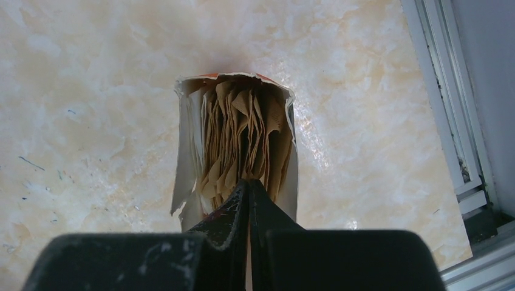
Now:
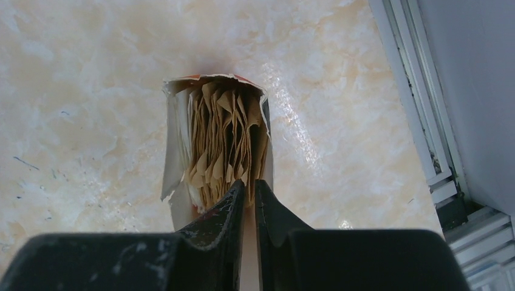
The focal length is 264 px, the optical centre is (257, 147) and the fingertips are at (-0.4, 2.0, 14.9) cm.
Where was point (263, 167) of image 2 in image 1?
[284, 178]
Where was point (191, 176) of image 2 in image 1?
[203, 186]
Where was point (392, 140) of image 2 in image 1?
[418, 146]
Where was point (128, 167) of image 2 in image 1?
[136, 170]
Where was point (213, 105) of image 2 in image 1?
[227, 107]
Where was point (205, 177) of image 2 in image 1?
[217, 187]
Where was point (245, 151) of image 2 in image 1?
[262, 159]
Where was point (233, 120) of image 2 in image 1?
[249, 124]
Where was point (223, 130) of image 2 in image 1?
[238, 135]
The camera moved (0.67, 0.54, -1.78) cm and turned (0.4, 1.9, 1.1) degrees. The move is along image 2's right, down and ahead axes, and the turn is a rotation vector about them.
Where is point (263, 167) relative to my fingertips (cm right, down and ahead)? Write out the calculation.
Same point in image 1: (284, 178)
Lens distortion: small
Without the rotation = (284, 178) rotated by (-0.4, -1.9, -1.1) degrees = (276, 179)
Disparity in x = 276 - 263 = 13 px
Pixels from centre = 276 - 257 = 19 px
Depth = (focal length * move right - pixels from centre * move ahead) / disparity = (264 * 0.67 - 19 * (-1.78)) / 13 = (176.88 - (-33.82)) / 13 = 210.7 / 13 = 16.2 cm
Right of the camera = (x - centre x) * depth / focal length = (263 - 257) * 16.2 / 264 = 0.4 cm
Down from the camera = (y - centre y) * depth / focal length = (167 - 147) * 16.2 / 264 = 1.2 cm
Offset = (right, down, depth) - fingertips = (0.4, 1.2, 16.2) - (-0.4, 2.0, 14.9) = (0.8, -0.8, 1.3) cm
Is that point where the fingertips would close? maybe
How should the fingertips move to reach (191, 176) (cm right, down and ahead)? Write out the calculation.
Same point in image 1: (203, 186)
Lens distortion: small
Without the rotation = (203, 186) rotated by (-0.4, -1.9, -1.1) degrees = (195, 189)
Disparity in y = 189 - 176 = 13 px
Pixels from centre = 189 - 147 = 42 px
Depth = (focal length * move down - pixels from centre * move ahead) / disparity = (264 * 0.54 - 42 * (-1.78)) / 13 = (142.56 - (-74.76)) / 13 = 217.32 / 13 = 16.7 cm
Right of the camera = (x - centre x) * depth / focal length = (191 - 257) * 16.7 / 264 = -4.2 cm
Down from the camera = (y - centre y) * depth / focal length = (176 - 147) * 16.7 / 264 = 1.8 cm
Offset = (right, down, depth) - fingertips = (-4.2, 1.8, 16.7) - (-0.4, 2.0, 14.9) = (-3.8, -0.2, 1.8) cm
Is that point where the fingertips would close? maybe
